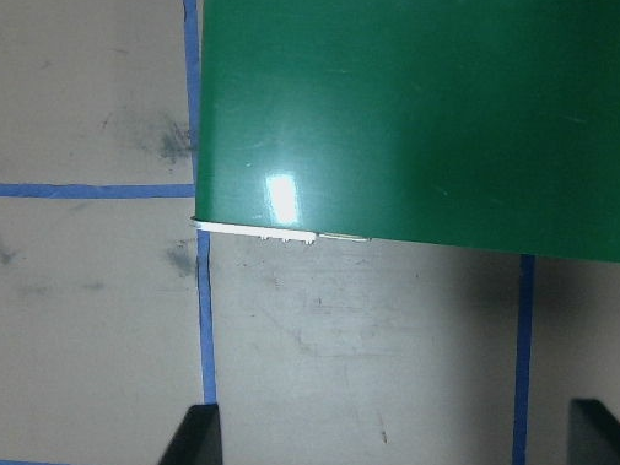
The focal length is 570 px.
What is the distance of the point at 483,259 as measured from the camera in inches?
16.34

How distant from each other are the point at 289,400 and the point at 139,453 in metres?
0.139

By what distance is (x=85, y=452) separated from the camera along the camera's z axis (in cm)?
50.2

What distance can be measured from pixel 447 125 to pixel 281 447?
0.294 metres

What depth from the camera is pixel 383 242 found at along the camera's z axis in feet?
1.394

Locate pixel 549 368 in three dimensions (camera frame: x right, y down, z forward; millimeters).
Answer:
(181, 103, 423)

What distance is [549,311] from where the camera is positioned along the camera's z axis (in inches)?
16.32

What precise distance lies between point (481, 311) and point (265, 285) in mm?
166

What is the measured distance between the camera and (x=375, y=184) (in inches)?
13.72

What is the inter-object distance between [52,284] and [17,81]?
161 mm

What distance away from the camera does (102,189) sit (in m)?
0.453

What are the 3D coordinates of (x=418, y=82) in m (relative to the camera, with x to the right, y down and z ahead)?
(0.065, -0.090, 0.334)

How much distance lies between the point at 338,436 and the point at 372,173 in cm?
23.0

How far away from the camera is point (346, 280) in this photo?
0.436m

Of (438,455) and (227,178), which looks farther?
(438,455)

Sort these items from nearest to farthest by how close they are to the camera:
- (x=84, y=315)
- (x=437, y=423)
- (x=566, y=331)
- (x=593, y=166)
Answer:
(x=593, y=166) → (x=566, y=331) → (x=437, y=423) → (x=84, y=315)

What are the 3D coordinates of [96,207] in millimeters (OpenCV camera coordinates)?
(-167, -20, 457)

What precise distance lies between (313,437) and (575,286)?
9.29 inches

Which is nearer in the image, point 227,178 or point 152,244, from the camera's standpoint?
point 227,178

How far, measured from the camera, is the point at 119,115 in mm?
439

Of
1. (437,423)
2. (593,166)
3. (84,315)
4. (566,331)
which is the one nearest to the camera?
(593,166)

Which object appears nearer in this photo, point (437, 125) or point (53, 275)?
point (437, 125)

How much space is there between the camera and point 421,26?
328mm
